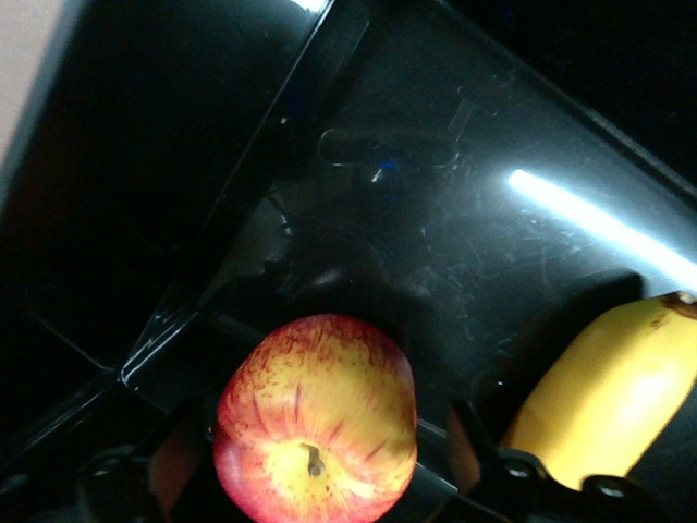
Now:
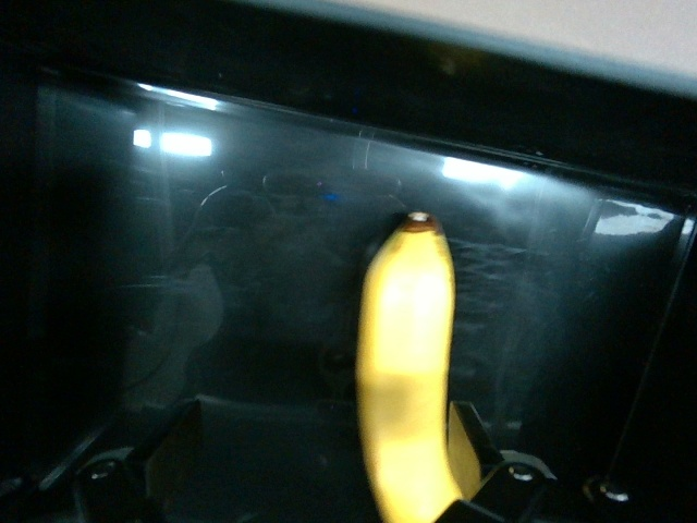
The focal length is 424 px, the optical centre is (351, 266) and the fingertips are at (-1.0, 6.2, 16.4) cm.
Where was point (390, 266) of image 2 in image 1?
[647, 341]
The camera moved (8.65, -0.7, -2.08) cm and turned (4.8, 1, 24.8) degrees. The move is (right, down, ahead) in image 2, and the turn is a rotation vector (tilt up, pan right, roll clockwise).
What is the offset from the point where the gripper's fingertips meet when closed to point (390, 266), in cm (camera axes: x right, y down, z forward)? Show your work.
In image 1: (647, 341)
Lens distortion: small
With the camera's turn undone = (647, 341) rotated by (-4.8, -1, -24.8) degrees = (649, 246)
Parallax in x = 649 - 390 = 259 px
Pixels from centre = 649 - 351 = 298 px
Depth = (focal length · move right - pixels from centre · move ahead) / parallax = (424 · 8.65 - 298 · (-2.08)) / 259 = (3667.6 - (-619.84)) / 259 = 4287.44 / 259 = 16.6 cm
Right of the camera = (x - centre x) · depth / focal length = (390 - 351) · 16.6 / 424 = 1.5 cm
Down from the camera = (y - centre y) · depth / focal length = (266 - 266) · 16.6 / 424 = 0.0 cm
From the fingertips = (right, down, depth) - fingertips = (1.5, 0.0, 16.6) - (-1.0, 6.2, 16.4) = (2.5, -6.2, 0.2) cm
Between the fingers? no
